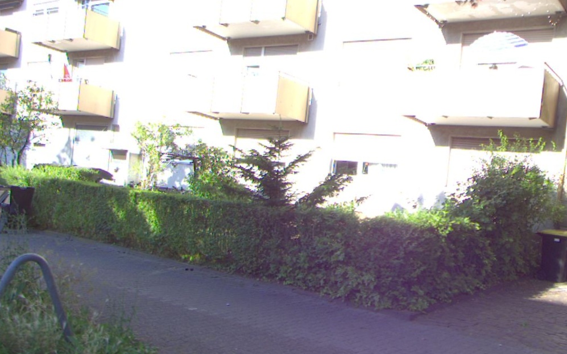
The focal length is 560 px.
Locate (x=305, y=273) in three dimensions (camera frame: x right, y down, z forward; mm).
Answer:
(329, 1374, 8253)

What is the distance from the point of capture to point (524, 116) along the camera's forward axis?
472 inches

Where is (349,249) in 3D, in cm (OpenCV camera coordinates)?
(91, 96, 769)

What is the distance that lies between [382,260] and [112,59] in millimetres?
20613

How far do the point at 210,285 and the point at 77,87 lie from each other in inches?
692

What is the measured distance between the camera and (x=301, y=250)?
28.2 ft

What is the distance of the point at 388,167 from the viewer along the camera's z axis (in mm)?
16439

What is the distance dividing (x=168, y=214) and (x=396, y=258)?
4571 mm

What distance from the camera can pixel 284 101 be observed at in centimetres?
1724

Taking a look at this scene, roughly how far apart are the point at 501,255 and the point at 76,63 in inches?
895

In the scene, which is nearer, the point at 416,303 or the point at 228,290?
the point at 416,303

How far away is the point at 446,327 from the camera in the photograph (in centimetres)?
668

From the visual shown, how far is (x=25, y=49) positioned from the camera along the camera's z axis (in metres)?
30.2

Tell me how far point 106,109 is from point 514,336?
69.9ft

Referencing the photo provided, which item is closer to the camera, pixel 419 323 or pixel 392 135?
pixel 419 323

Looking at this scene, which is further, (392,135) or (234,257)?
(392,135)

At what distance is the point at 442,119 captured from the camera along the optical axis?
14075 mm

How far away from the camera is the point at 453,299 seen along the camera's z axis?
323 inches

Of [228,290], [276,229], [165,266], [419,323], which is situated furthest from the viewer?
[165,266]

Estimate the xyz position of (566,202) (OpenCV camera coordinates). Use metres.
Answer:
(6.71, 0.54, 12.48)

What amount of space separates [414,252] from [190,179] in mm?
15237

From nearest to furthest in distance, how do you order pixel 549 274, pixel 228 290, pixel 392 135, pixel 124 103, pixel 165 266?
1. pixel 228 290
2. pixel 165 266
3. pixel 549 274
4. pixel 392 135
5. pixel 124 103

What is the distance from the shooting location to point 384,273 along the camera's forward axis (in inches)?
287
